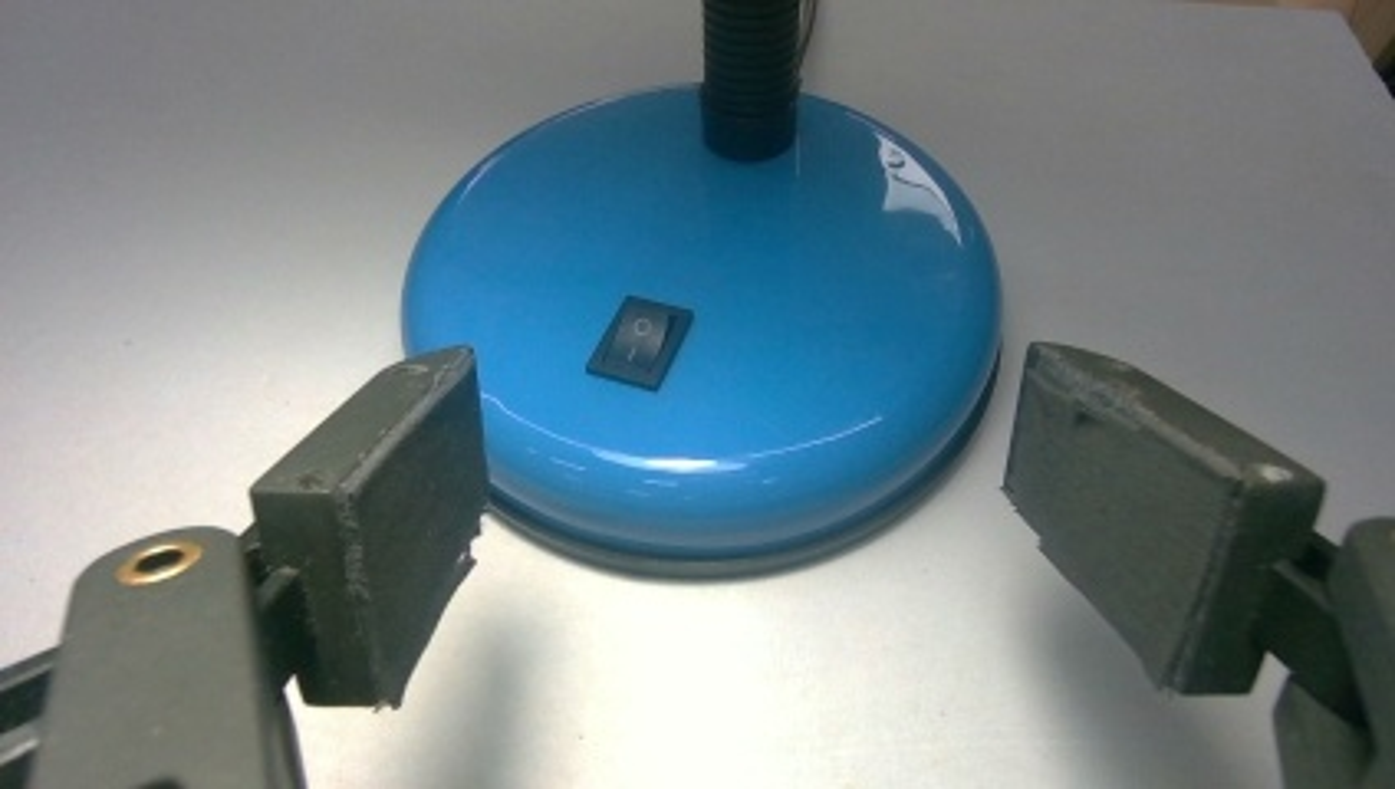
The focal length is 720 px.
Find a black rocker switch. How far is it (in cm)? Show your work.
Location: (646, 333)
Edge pixels: (610, 326), (672, 357)
Apparent size = √((672 - 610)² + (357 - 326)²) = 69 px
True size ≈ 1.4 cm
Distance from the camera = focal length · true size / apparent size = 720 · 1.4 / 69 = 14.6 cm
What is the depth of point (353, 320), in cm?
18.5
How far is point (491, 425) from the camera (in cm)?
13.8
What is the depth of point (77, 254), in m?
0.20
